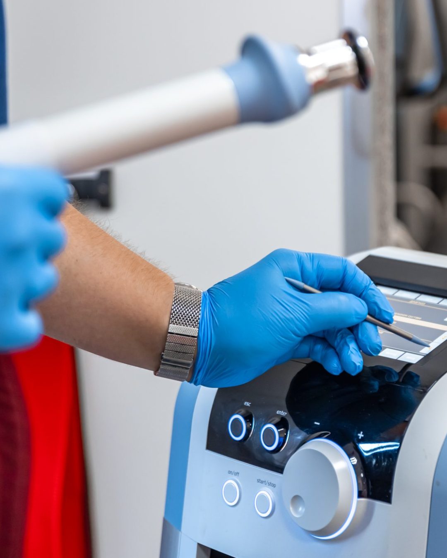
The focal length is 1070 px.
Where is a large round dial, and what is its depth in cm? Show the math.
Position in the image: (320, 488)
Edges: (314, 439), (326, 537)
Apparent span = √((326 − 314)² + (537 − 439)²) = 99 px
True span ≈ 6.6 cm
Distance from the camera = focal length × true span / apparent span = 1070 × 6.6 / 99 = 71.3 cm
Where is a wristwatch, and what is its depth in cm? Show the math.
Position in the image: (181, 333)
Edges: (173, 379), (190, 285)
Apparent span = √((190 − 173)² + (379 − 285)²) = 96 px
True span ≈ 7.2 cm
Distance from the camera = focal length × true span / apparent span = 1070 × 7.2 / 96 = 80.2 cm
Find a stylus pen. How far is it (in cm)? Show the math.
Position in the image: (367, 318)
Edges: (286, 278), (429, 345)
Apparent span = √((429 − 286)² + (345 − 278)²) = 158 px
True span ≈ 11.2 cm
Distance from the camera = focal length × true span / apparent span = 1070 × 11.2 / 158 = 75.8 cm
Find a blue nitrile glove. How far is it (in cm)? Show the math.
Position in the image: (287, 318)
Edges: (198, 341), (384, 296)
Apparent span = √((384 − 198)² + (341 − 296)²) = 191 px
True span ≈ 14.1 cm
Distance from the camera = focal length × true span / apparent span = 1070 × 14.1 / 191 = 79.0 cm
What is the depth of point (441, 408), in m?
0.70
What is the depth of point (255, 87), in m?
0.53
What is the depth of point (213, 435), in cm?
79.1
